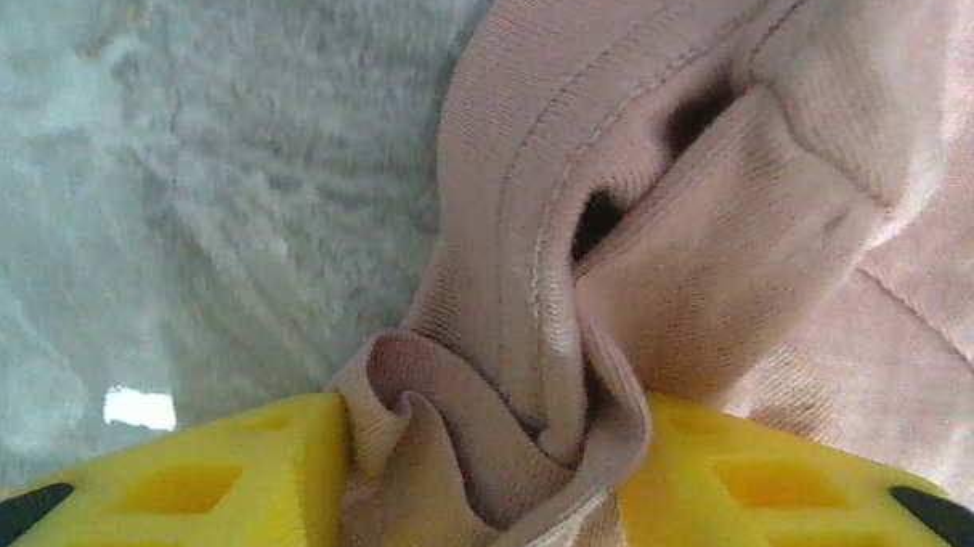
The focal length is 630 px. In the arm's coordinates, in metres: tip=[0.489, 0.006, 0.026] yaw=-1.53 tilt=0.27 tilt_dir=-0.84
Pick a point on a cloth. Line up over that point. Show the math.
Cloth: at (705, 135)
Going straight down, the gripper lands at: (477, 425)
Gap right in the image ≈ 0.028 m
Gap up in the image ≈ 0.044 m
Image right, in the arm's axes = (cos(yaw), sin(yaw)) = (cos(-1.53), sin(-1.53)) = (0.041, -0.999)
Image up, in the arm's axes = (-sin(yaw), cos(yaw)) = (0.999, 0.041)
Move = gap right * image right + gap up * image up = 0.028 * (0.041, -0.999) + 0.044 * (0.999, 0.041) = (0.045, -0.026) m
Goal = tip + move = (0.489, 0.006) + (0.045, -0.026) = (0.534, -0.020) m
Length of the move = sqrt(0.045^2 + (-0.026)^2) = 0.052 m
Lined up already (within 0.02 m)? 0.052 >= 0.02, so no
